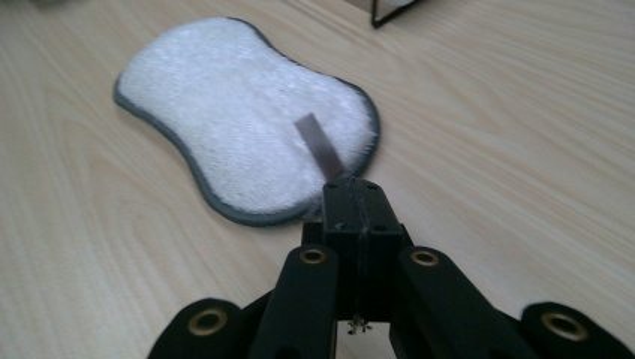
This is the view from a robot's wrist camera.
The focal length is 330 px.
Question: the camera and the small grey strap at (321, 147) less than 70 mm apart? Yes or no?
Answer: No.

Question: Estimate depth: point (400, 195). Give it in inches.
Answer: 6 in.

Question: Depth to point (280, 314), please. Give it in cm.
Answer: 5 cm.

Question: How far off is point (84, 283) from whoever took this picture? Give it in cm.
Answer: 14 cm.

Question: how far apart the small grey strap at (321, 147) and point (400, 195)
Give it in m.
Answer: 0.04 m.

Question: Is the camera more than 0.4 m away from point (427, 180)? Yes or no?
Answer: No.

